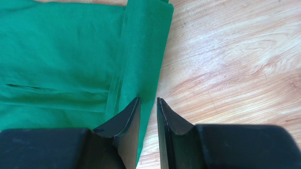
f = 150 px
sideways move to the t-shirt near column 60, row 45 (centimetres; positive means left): 10.9
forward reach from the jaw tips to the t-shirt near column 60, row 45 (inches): 2.9
